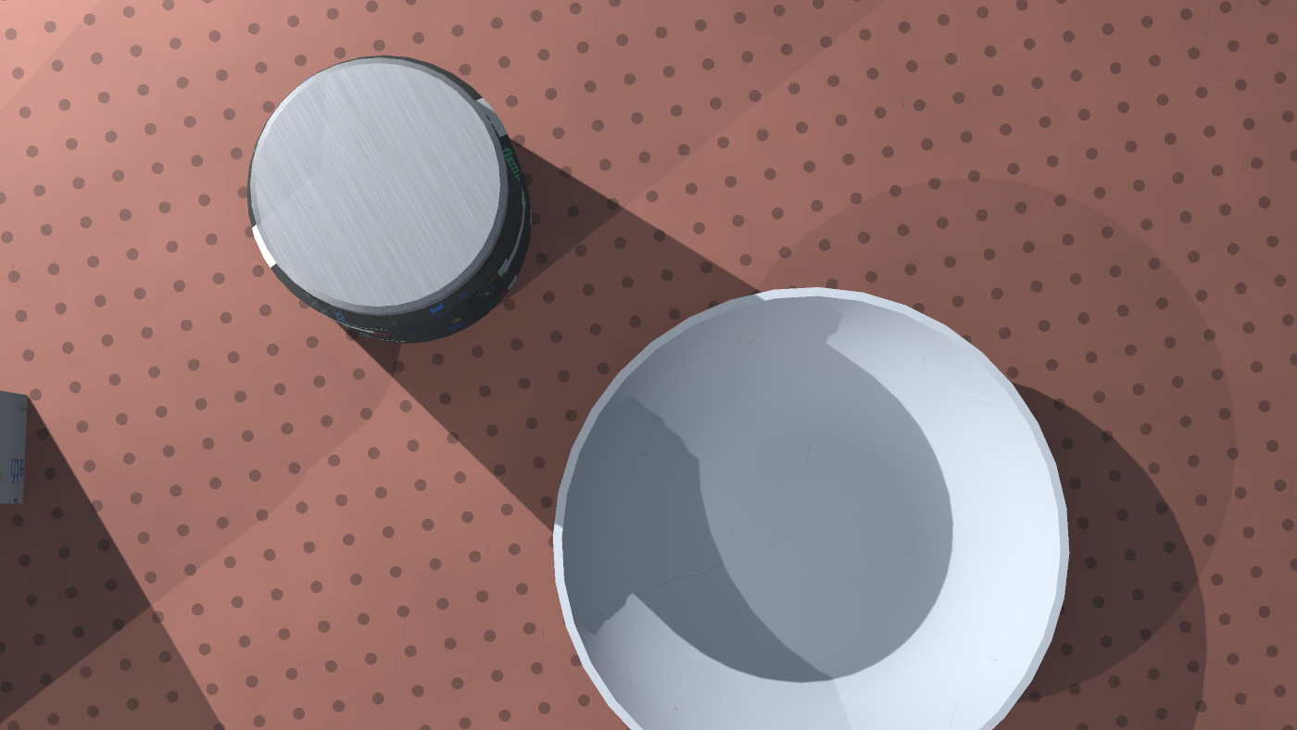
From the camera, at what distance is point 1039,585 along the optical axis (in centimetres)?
101.5

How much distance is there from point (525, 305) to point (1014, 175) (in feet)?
0.580

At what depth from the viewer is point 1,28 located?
3.447ft

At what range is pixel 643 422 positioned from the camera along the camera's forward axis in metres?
1.027

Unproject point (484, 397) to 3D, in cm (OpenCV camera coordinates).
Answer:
(-5.7, 1.1, 104.5)

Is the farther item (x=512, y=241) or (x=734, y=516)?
(x=734, y=516)

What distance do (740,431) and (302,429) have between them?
6.01 inches

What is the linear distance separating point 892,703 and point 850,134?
198 mm

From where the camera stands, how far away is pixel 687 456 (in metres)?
1.038

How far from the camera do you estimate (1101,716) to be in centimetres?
104.0

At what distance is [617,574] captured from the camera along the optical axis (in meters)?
1.028

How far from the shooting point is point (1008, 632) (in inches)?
40.17

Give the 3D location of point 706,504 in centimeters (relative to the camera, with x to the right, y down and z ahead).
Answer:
(2.0, 4.8, 104.0)

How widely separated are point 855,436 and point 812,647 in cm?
7.4

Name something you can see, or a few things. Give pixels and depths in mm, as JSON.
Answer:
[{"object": "jar", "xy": [390, 199], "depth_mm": 927}]

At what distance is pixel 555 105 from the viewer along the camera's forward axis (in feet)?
3.444
